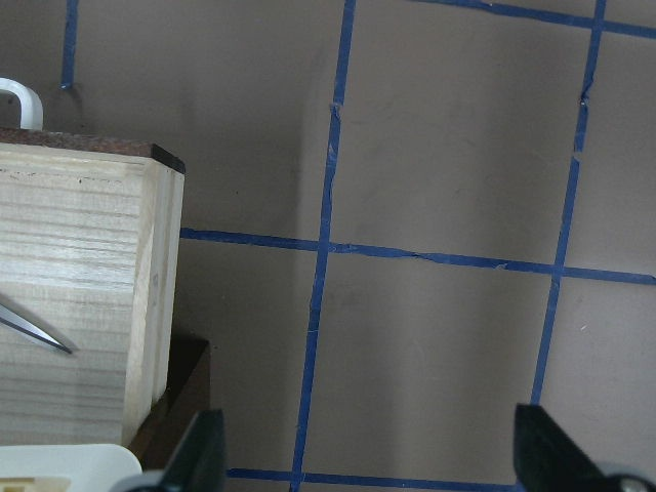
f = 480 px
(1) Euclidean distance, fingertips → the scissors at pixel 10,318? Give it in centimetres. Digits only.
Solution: 28.7
